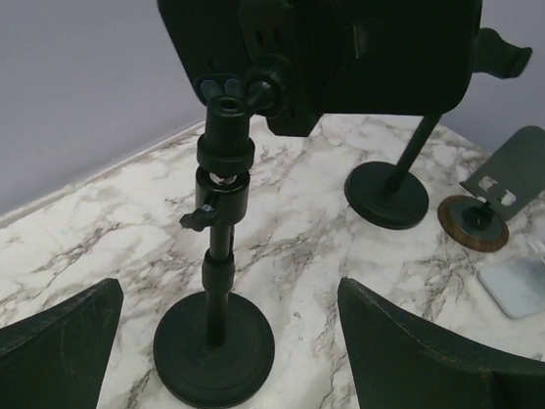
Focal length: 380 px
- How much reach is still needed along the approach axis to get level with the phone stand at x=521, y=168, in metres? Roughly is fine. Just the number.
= 0.26
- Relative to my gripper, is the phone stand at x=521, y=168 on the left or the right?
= right
